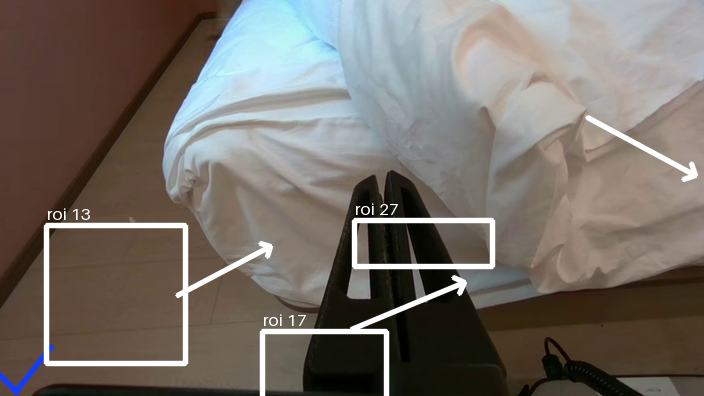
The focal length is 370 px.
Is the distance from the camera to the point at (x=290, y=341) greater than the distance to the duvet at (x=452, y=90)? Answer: Yes
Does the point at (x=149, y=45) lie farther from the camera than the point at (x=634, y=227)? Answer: Yes
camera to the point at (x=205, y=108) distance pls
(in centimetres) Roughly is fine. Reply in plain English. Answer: The camera is separated from the point at (x=205, y=108) by 40 centimetres.
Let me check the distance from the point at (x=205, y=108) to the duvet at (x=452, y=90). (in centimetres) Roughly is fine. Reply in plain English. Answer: The direct distance between the point at (x=205, y=108) and the duvet at (x=452, y=90) works out to 27 centimetres.
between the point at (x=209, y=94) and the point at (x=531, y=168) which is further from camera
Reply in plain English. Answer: Given the point at (x=209, y=94) and the point at (x=531, y=168), the farther one from the lens is the point at (x=209, y=94).
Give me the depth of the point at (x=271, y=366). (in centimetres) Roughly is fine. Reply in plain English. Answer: From the lens, the point at (x=271, y=366) is about 78 centimetres away.
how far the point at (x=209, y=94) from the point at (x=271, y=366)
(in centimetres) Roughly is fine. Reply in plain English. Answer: Straight-line distance, the point at (x=209, y=94) to the point at (x=271, y=366): 60 centimetres.
